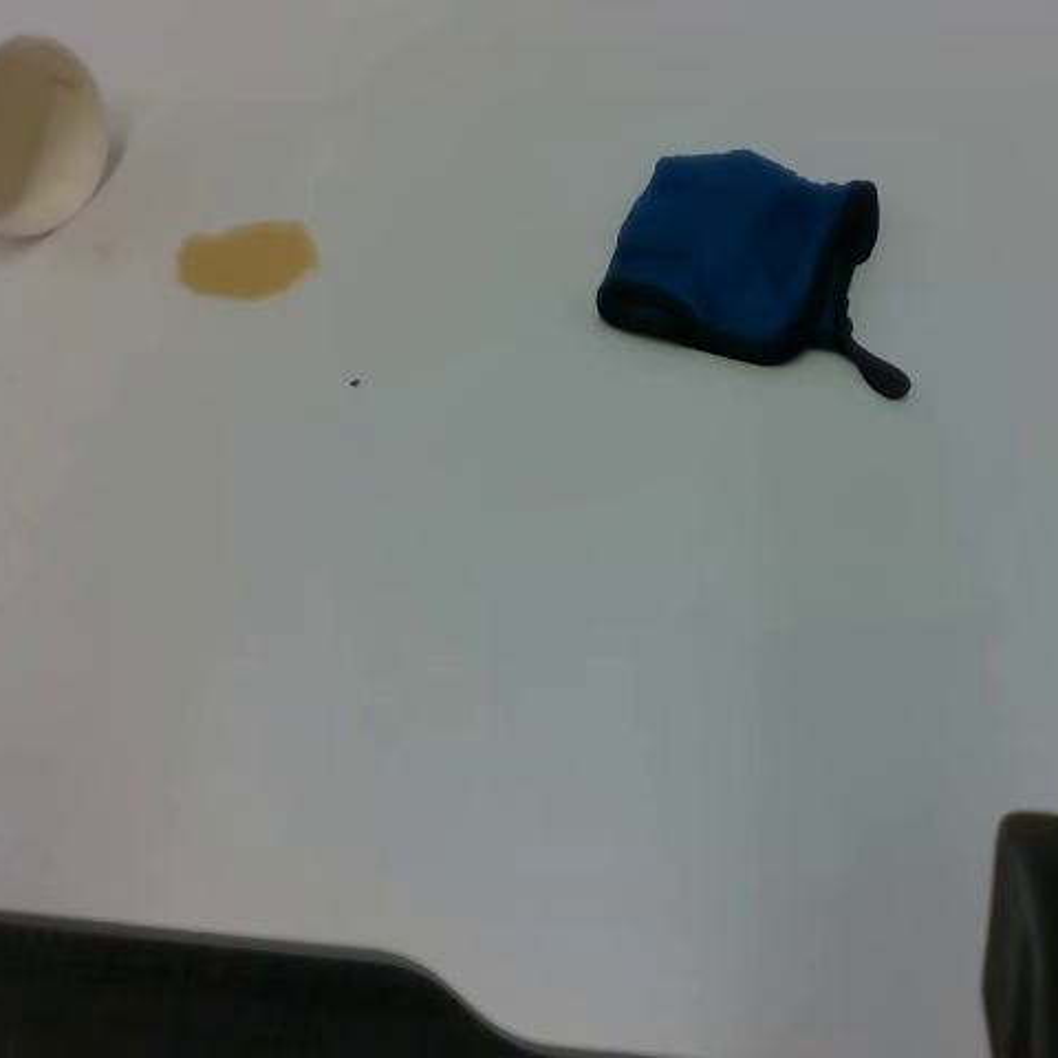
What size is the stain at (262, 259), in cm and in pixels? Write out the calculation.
Physical size ~ 6.5 cm
Endpoints: (178, 276), (317, 249)
Apparent size = sqrt((317 - 178)**2 + (276 - 249)**2) = 142 px
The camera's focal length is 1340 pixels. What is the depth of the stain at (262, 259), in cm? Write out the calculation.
Distance from the camera = focal length * physical size / apparent size = 1340 * 6.5 / 142 = 61.3 cm
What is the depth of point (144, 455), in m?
0.578
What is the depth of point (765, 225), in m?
0.634
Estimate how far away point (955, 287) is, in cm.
62.8
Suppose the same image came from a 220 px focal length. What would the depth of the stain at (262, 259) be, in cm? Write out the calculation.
Distance from the camera = focal length * physical size / apparent size = 220 * 6.5 / 142 = 10.1 cm
